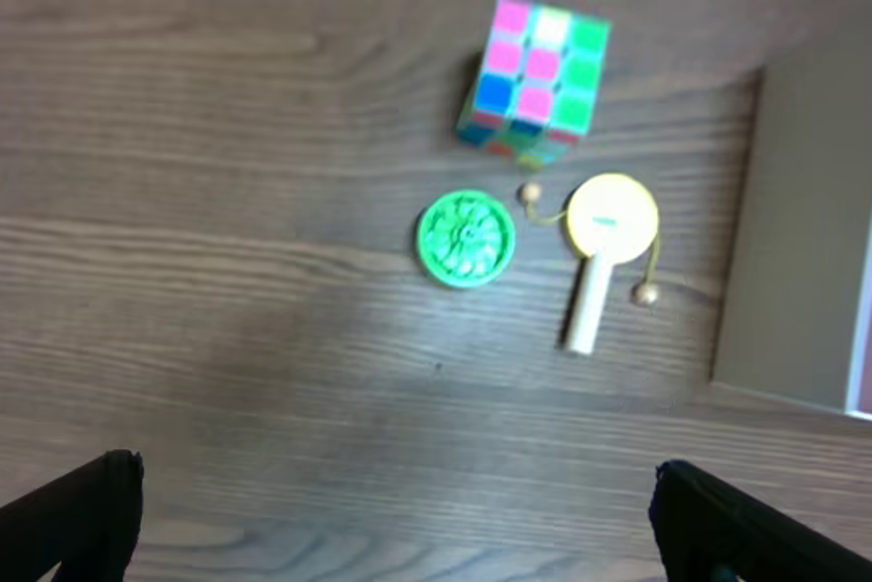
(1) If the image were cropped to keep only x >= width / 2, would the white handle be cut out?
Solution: No
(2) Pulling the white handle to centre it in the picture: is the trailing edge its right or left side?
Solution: Right
